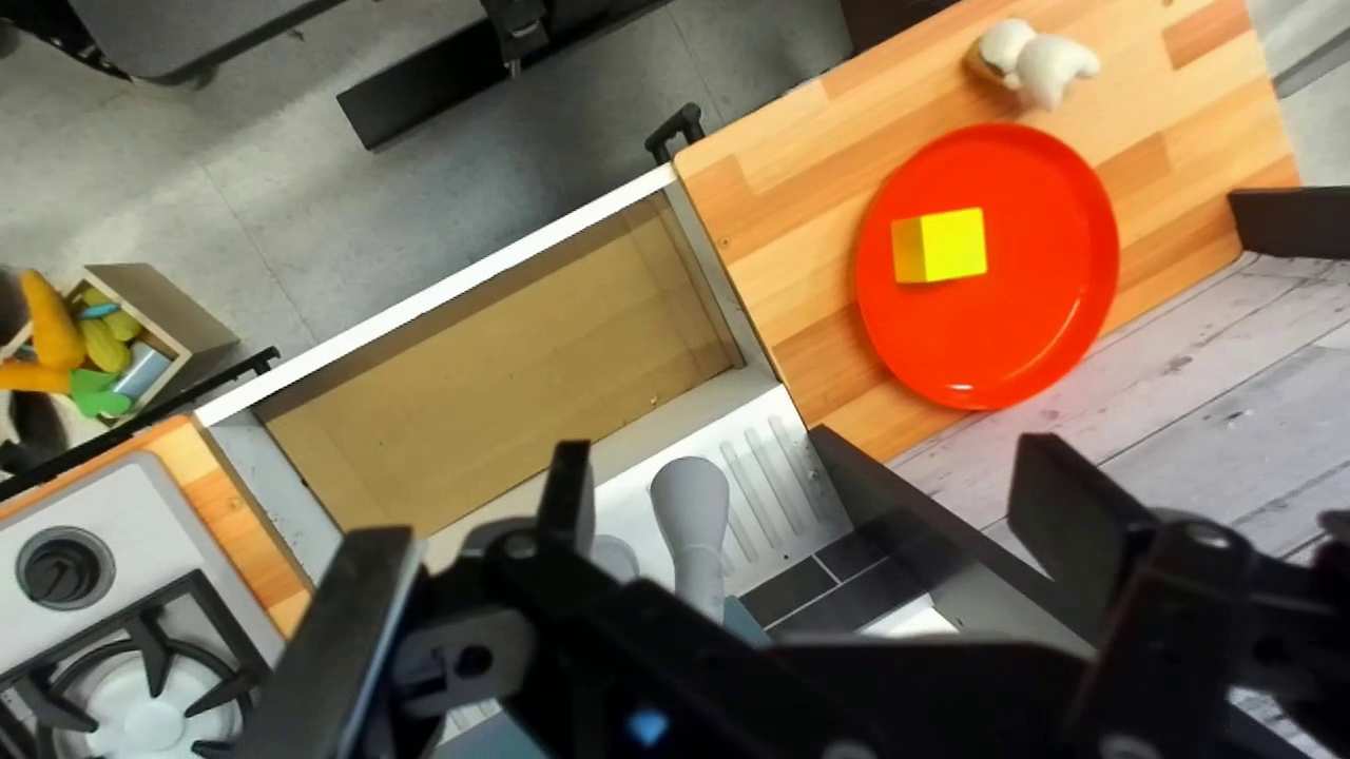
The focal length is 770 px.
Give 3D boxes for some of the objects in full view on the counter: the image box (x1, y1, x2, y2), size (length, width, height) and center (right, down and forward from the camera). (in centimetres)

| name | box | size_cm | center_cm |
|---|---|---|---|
| white toy figurine | [967, 19, 1101, 111] | [5.8, 4.1, 4.4] | [21.3, -19.2, 46.9] |
| red plate | [856, 123, 1119, 409] | [17.2, 17.0, 1.9] | [20.1, -7.2, 50.1] |

